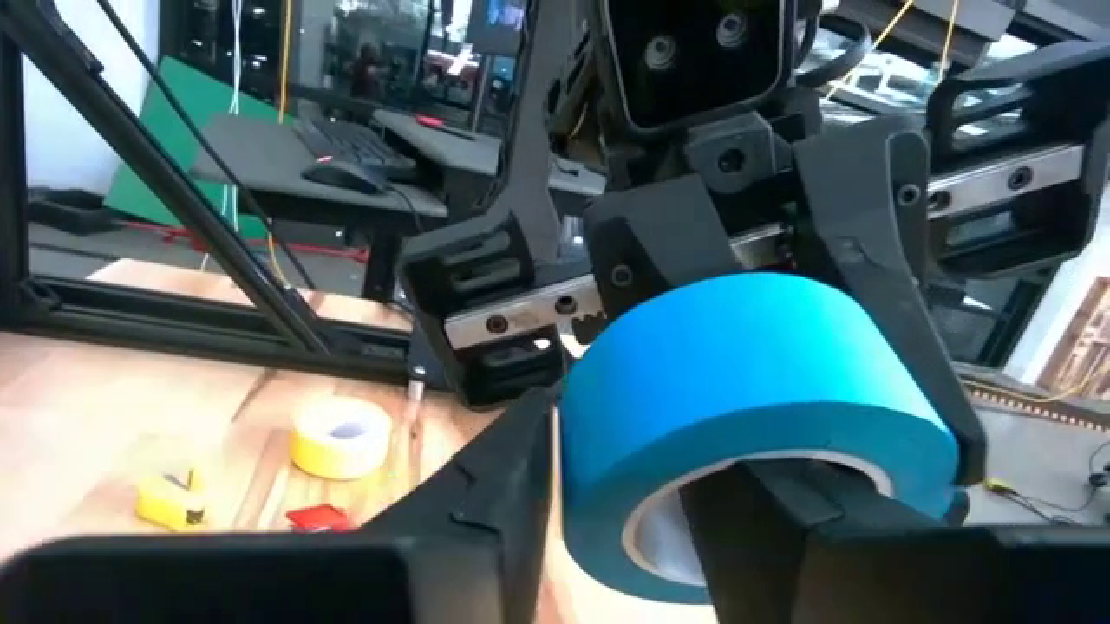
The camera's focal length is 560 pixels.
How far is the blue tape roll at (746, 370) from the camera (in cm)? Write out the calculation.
Physical size ≈ 5.2 cm
Edges: (564, 492), (902, 367)
Apparent size = √((902 - 564)² + (492 - 367)²) = 360 px
Depth = focal length · physical size / apparent size = 560 · 5.2 / 360 = 8.1 cm
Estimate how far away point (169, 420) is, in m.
0.370
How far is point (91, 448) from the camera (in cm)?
32.9
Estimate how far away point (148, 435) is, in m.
0.352
